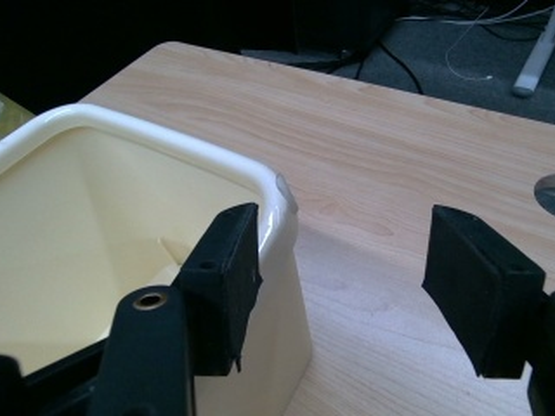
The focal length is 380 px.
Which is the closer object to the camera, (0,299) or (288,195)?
(288,195)

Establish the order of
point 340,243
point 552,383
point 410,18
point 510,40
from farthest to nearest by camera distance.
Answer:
point 410,18 > point 510,40 > point 340,243 > point 552,383

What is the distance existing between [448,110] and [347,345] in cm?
26.1

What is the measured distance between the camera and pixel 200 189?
198mm

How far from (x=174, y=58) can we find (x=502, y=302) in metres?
0.553

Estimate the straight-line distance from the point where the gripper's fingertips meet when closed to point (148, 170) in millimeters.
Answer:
141

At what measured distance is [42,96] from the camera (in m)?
0.895

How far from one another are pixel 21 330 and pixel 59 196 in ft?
0.272

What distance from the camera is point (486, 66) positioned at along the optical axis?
1391mm

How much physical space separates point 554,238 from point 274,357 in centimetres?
22.7

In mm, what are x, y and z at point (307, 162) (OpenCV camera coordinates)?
(30, -44, 360)

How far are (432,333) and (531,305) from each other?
0.629 feet

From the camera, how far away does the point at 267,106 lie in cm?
42.7

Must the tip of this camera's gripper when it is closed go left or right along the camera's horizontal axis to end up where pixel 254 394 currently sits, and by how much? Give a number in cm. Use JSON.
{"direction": "left", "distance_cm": 3.0}

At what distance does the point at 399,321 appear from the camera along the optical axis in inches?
9.76

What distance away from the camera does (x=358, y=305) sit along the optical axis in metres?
0.261

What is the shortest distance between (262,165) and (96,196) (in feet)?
0.455

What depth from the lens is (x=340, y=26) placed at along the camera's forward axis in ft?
4.784

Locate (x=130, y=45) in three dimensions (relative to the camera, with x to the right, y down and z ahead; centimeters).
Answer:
(-39.7, -44.3, 106.3)

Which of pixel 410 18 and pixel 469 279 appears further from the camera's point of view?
pixel 410 18

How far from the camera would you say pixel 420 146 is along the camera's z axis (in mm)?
345

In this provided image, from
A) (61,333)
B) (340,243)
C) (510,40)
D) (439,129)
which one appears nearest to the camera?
(61,333)

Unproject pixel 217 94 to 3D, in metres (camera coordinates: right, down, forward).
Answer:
(-0.070, -0.136, 0.460)

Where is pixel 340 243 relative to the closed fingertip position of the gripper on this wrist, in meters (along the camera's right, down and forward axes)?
(0.032, 0.020, 0.185)

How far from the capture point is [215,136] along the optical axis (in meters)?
0.412

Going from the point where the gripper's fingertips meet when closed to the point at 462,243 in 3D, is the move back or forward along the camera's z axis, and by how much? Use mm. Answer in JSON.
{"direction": "back", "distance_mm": 31}

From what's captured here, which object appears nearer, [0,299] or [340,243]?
[0,299]
